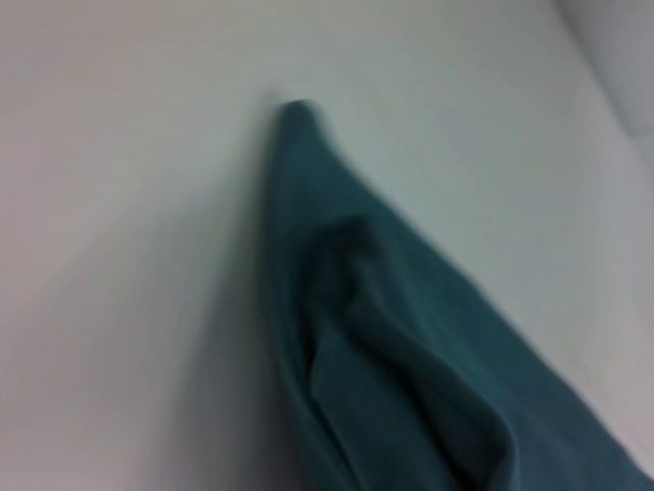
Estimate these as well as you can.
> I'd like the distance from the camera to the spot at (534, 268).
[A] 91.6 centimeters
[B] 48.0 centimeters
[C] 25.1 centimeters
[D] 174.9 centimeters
B
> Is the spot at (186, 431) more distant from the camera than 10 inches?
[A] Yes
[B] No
B
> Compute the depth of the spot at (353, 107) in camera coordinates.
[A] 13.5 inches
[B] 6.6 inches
A
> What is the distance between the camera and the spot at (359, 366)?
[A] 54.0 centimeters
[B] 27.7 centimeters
B
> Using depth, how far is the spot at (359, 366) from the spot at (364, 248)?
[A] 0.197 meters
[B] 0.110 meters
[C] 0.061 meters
C
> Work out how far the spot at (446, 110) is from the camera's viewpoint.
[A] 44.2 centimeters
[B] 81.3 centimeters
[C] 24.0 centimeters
A
